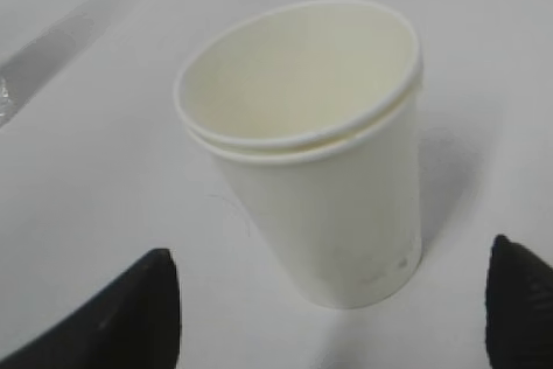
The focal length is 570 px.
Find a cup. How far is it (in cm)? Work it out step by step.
Position in the image: (296, 98)
Edge pixels: (255, 17), (420, 249)
Size in pixels = √((420 − 255)² + (249 − 17)²) = 285 px
True size ≈ 9.9 cm
Distance = focal length × true size / size in pixels = 570 × 9.9 / 285 = 19.8 cm
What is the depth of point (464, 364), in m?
0.180
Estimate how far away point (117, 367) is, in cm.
8.6
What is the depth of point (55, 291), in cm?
24.4
